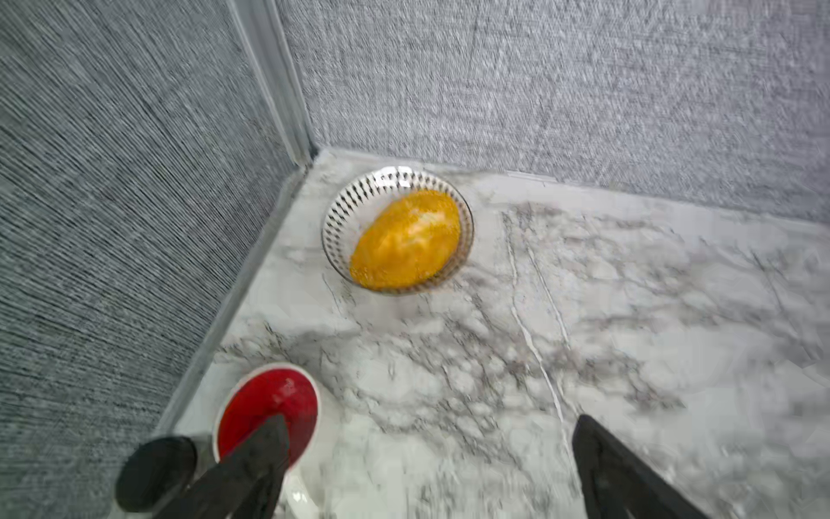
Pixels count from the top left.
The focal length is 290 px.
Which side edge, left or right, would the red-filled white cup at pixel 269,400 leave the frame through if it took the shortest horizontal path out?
left
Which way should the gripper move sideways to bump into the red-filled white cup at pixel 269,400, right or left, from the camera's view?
left
